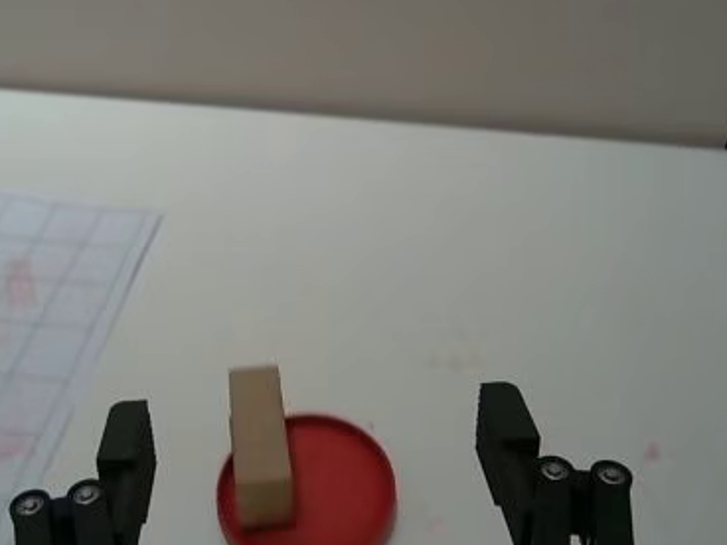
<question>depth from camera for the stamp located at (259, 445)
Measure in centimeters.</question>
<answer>26.3 cm.</answer>
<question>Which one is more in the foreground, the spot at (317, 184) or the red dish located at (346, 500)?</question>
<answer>The red dish located at (346, 500).</answer>
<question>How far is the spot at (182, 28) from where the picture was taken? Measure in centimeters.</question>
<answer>44.6 cm.</answer>
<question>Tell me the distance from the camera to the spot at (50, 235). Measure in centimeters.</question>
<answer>38.6 cm.</answer>
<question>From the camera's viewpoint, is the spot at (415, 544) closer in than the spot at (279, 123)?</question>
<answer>Yes.</answer>
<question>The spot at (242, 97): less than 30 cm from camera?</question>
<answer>No.</answer>
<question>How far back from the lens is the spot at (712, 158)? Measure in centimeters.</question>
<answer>45.1 cm.</answer>
